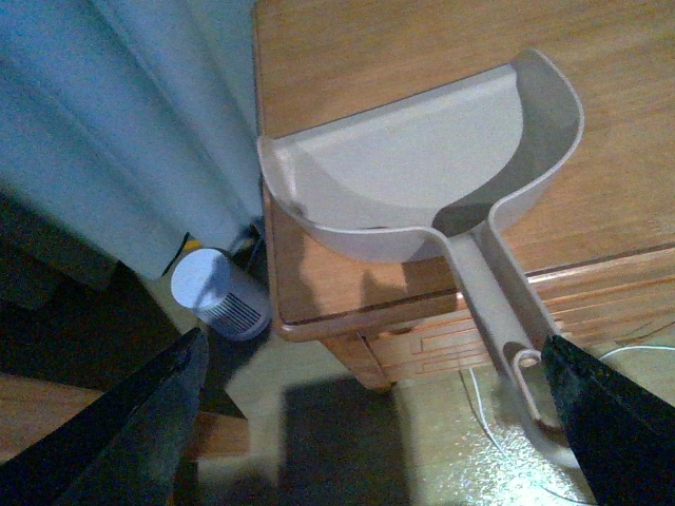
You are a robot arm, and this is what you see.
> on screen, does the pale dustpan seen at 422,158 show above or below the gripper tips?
The pale dustpan seen at 422,158 appears above the gripper tips in the image.
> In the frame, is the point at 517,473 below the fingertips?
Yes.
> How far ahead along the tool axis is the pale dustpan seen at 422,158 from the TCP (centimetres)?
Still 25.6 centimetres.
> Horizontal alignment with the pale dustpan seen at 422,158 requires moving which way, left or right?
Going by the photo, right.
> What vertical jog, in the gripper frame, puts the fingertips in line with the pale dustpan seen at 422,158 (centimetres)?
Shift 3.0 centimetres down.
